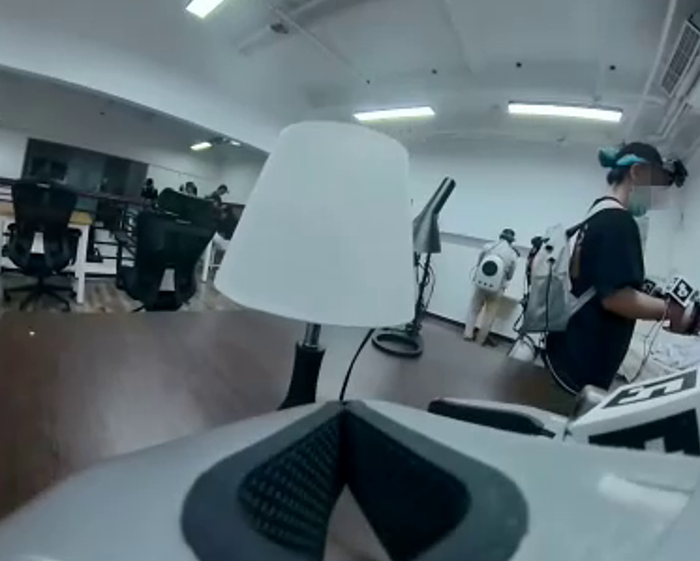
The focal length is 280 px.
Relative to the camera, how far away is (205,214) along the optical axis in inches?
60.28

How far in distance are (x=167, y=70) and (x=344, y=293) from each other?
390.0 cm

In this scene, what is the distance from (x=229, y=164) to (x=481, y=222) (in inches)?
187.06

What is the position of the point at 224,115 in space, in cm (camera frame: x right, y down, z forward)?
(-164.1, -215.5, 316.0)

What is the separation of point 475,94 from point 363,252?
12.257 feet

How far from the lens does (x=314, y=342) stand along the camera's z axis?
1.057 ft

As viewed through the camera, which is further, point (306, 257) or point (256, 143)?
point (256, 143)

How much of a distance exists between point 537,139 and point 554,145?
0.784 ft

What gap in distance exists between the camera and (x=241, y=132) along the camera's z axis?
11.186 ft

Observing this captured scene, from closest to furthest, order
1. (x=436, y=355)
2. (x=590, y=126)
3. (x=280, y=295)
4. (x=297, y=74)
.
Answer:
(x=280, y=295) → (x=436, y=355) → (x=590, y=126) → (x=297, y=74)

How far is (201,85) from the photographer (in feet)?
9.204

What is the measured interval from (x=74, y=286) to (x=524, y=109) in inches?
177.50

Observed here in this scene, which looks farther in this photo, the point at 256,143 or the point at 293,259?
the point at 256,143

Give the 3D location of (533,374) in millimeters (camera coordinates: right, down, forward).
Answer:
(538, 280, 740)

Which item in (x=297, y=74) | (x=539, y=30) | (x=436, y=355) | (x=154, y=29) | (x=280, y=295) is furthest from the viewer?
(x=297, y=74)

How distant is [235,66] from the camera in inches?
118.82

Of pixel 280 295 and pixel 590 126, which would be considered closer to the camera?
pixel 280 295

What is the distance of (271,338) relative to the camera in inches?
25.40

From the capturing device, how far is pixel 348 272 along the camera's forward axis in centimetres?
23.4

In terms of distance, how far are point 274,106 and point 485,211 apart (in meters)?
3.409

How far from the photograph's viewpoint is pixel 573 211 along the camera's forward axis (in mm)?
3029

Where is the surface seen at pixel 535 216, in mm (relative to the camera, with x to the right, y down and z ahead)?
(2440, -806, 3300)

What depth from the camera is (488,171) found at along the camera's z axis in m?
3.591
